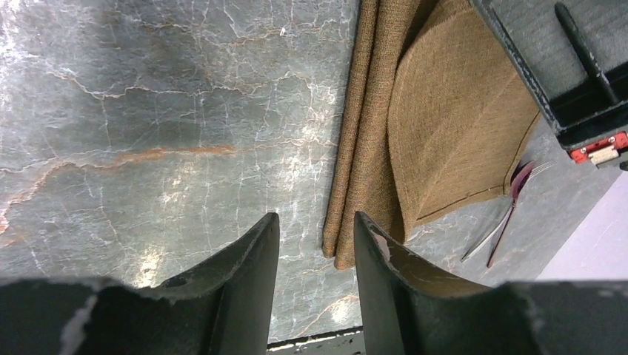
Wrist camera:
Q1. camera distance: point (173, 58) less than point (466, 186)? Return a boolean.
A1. true

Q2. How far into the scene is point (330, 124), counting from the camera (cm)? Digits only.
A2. 19.3

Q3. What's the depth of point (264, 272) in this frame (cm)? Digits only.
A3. 10.4

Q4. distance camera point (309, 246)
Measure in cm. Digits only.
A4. 24.1

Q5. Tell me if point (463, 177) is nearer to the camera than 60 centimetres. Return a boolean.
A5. true

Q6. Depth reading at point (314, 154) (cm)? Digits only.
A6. 19.8

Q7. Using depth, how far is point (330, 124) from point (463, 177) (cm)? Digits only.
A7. 17.3

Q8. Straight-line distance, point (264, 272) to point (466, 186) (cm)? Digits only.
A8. 26.8

